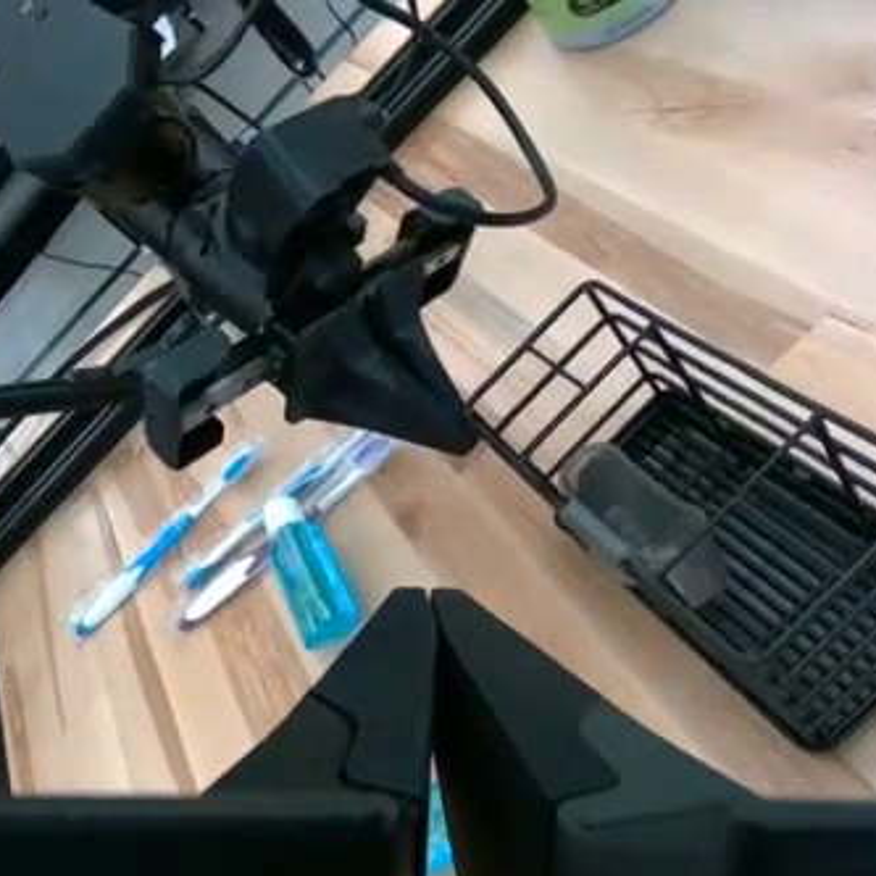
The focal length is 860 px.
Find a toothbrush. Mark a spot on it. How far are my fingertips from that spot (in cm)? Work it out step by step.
Where the fingertips would meet: pixel (430, 623), depth ≈ 10.9 cm
Toothbrush: pixel (117, 590), depth ≈ 59.0 cm
Forward = object depth − fingertip depth = 59.0 − 10.9 = 48.1 cm
Right of the fingertips ≈ -17.0 cm
Down from the fingertips ≈ 6.0 cm
Straight-line distance = √(forward² + right² + down²) = √(48.1² + (-17.0)² + 6.0²) = 51.4 cm
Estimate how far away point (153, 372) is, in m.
0.308
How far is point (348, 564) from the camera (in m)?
0.478
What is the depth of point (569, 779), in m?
0.061
